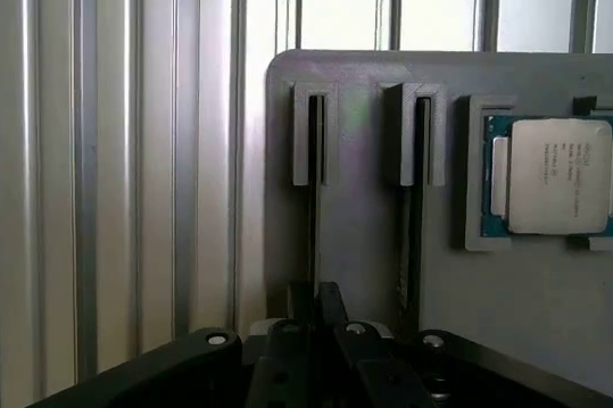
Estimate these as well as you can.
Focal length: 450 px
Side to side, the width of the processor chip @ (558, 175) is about 1.5 inches.
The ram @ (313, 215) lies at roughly 6.6 inches from the camera.
